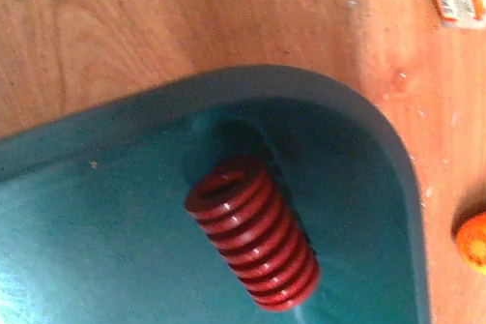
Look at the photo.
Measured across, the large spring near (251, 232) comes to 2.9 cm.
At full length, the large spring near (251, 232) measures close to 5.6 cm.
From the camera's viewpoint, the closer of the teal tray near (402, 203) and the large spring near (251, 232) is the teal tray.
